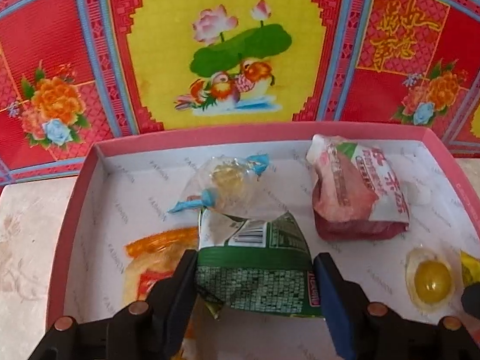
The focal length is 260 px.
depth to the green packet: 10.4 cm
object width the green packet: 5.0 cm
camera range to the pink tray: 12.3 cm
